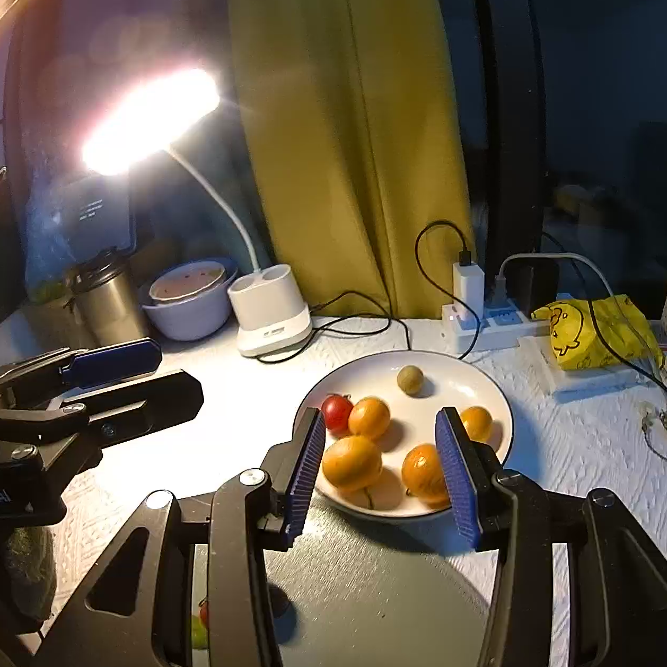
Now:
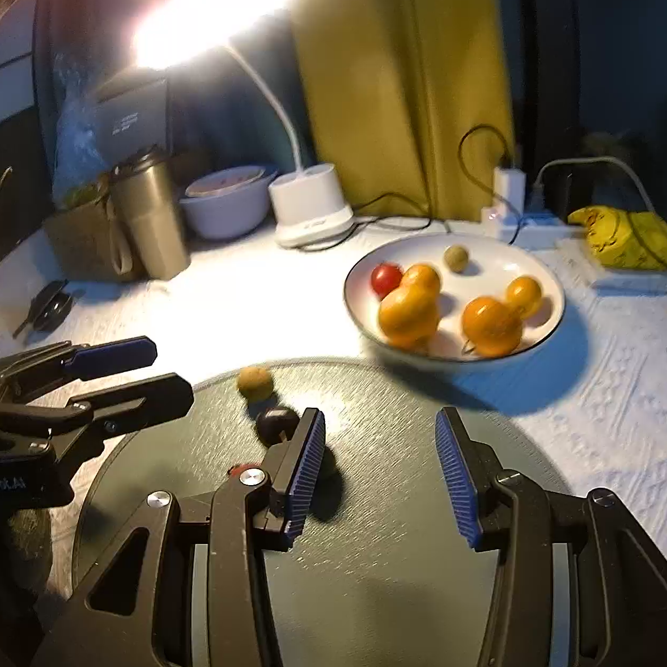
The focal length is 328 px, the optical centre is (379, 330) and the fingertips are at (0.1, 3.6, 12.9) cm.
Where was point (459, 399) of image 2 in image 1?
[402, 542]
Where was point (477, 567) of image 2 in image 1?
out of view
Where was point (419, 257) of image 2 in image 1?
[372, 381]
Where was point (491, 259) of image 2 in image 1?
[445, 379]
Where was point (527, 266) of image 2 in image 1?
[479, 389]
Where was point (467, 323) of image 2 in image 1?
[407, 473]
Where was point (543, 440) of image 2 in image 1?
[478, 581]
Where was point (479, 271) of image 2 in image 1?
[433, 392]
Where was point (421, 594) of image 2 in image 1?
out of view
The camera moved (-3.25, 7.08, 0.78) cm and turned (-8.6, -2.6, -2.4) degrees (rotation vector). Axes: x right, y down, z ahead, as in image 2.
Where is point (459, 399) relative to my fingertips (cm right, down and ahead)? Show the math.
Same point in image 1: (402, 542)
Lens distortion: too large to triangulate
Depth by eye ~ 20.1 cm
Right of the camera ~ 5.2 cm
Down from the camera ~ 4.4 cm
Offset = (right, down, depth) - fingertips = (5.2, 4.4, 20.1) - (0.1, 3.6, 12.9) = (5.1, 0.8, 7.2) cm
Between the fingers? no
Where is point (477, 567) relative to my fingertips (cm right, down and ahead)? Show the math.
Same point in image 1: out of view, so can't triangulate
Depth by eye ~ 12.1 cm
Right of the camera ~ 4.7 cm
Down from the camera ~ 11.3 cm
Offset = (right, down, depth) - fingertips = (4.7, 11.3, 12.1) - (0.1, 3.6, 12.9) = (4.6, 7.7, -0.8) cm
Between the fingers? no
